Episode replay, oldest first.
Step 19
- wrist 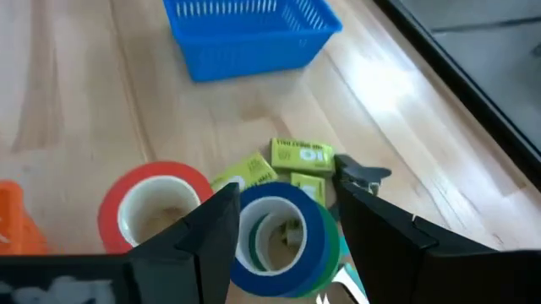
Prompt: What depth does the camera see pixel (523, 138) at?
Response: roughly 11.6 in

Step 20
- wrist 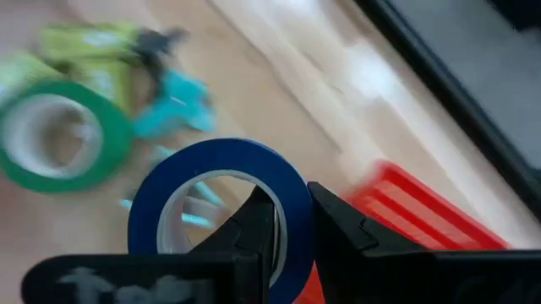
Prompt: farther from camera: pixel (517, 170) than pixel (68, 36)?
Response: yes

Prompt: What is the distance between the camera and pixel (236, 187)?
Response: roughly 7.7 in

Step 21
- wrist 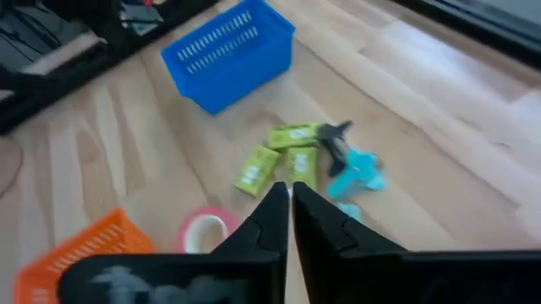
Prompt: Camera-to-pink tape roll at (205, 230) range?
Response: roughly 11.1 in

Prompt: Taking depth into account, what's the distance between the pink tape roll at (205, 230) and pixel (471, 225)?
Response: roughly 9.4 in

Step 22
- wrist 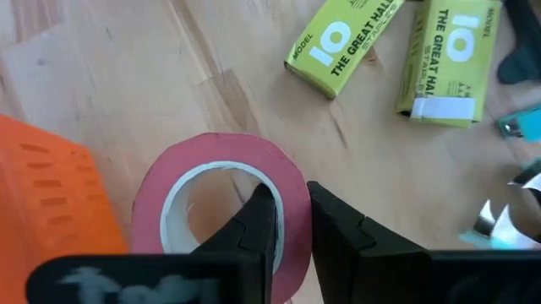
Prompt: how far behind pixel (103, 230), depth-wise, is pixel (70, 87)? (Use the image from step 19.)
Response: roughly 3.6 in

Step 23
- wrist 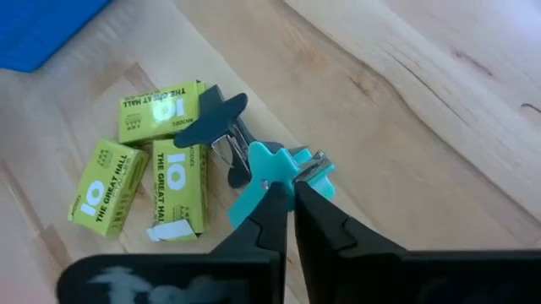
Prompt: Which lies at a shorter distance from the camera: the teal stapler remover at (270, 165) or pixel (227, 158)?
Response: the teal stapler remover at (270, 165)

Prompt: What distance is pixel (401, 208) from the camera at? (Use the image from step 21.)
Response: roughly 9.5 in

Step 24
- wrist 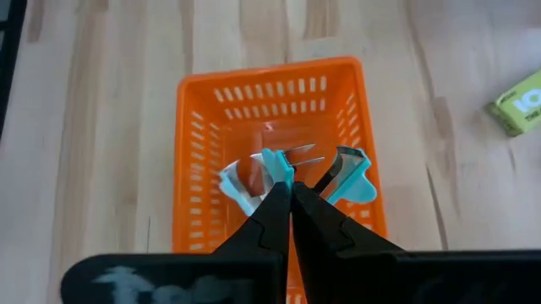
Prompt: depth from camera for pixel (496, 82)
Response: roughly 7.9 in

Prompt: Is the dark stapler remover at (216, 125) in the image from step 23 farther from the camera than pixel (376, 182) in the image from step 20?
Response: no

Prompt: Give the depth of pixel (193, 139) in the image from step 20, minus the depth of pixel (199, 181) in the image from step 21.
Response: -4.6 in

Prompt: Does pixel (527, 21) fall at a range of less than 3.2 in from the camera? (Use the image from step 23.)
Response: no

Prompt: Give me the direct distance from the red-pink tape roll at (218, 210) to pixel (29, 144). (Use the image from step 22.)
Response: roughly 3.0 in

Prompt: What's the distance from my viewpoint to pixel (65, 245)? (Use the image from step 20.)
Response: roughly 6.2 in

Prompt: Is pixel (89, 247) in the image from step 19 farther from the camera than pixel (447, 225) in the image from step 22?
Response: yes

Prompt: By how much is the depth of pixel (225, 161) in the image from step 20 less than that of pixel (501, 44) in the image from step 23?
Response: 2.0 in

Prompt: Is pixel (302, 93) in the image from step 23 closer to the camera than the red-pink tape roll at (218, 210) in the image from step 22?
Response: no

